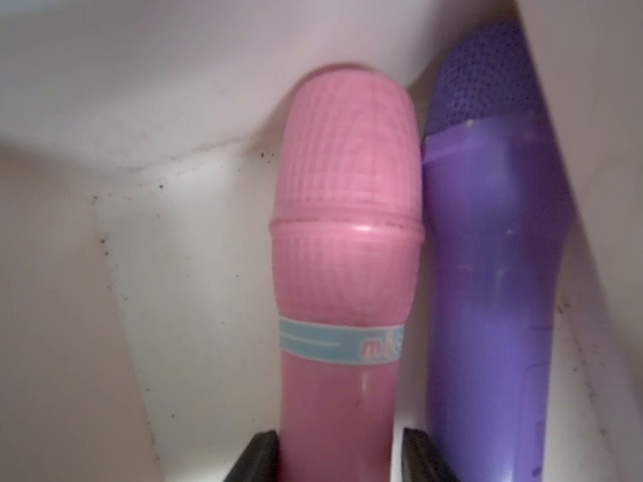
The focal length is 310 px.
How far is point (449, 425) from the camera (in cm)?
8.2
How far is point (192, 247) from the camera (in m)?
0.108
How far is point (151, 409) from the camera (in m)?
0.108
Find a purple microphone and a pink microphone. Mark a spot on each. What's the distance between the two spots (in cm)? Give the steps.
Purple microphone: pixel (494, 282), depth ≈ 7.6 cm
Pink microphone: pixel (345, 235), depth ≈ 7.1 cm
Difference in the image plane ≈ 3.8 cm
Depth difference = 7.6 - 7.1 = 0.5 cm
Total distance = sqrt(difference in the image plane^2 + depth difference^2) = sqrt(3.8^2 + 0.5^2) = 3.8 cm
